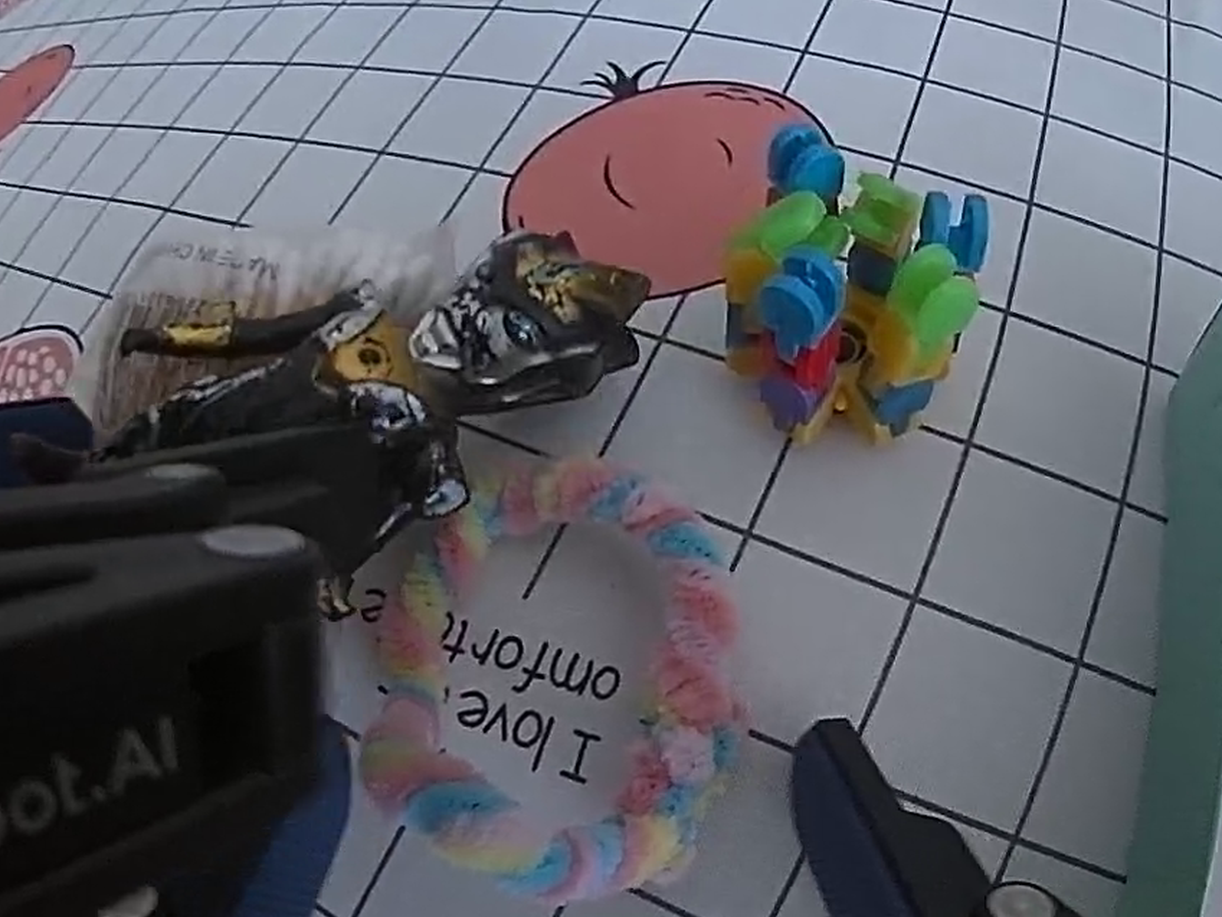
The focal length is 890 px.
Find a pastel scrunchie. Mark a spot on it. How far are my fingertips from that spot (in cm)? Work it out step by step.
Where the fingertips would meet: pixel (572, 743), depth ≈ 12.9 cm
Pastel scrunchie: pixel (694, 732), depth ≈ 12.0 cm
Ahead = object depth - fingertip depth = 12.0 - 12.9 = -0.9 cm
Right of the fingertips ≈ 1.7 cm
Down from the fingertips ≈ -0.4 cm
Total distance = √(ahead² + right² + down²) = √((-0.9)² + 1.7² + (-0.4)²) = 2.0 cm
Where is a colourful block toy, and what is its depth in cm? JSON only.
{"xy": [847, 304], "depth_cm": 12.0}
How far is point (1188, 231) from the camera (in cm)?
14.3
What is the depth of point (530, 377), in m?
0.129
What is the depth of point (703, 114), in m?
0.183
